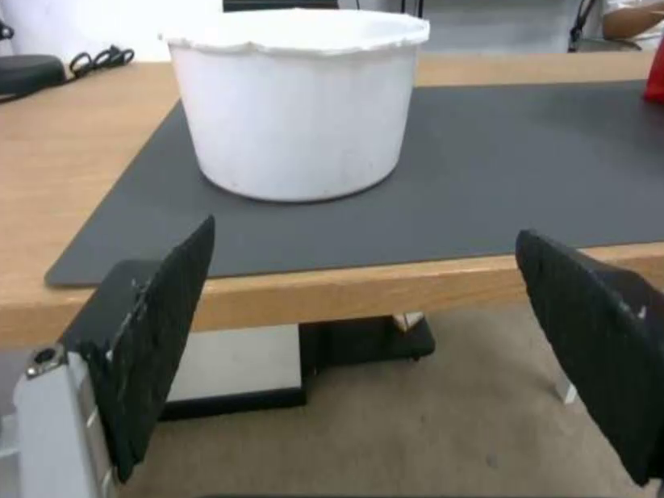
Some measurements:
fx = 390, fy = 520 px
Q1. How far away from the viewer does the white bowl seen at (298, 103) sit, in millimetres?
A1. 285 mm.

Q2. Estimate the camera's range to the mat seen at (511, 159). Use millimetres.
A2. 407 mm.

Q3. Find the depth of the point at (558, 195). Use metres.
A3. 0.349 m.

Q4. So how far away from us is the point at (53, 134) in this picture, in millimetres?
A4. 466 mm.

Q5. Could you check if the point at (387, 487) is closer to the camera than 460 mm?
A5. No.

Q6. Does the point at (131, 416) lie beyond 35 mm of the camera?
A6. Yes.

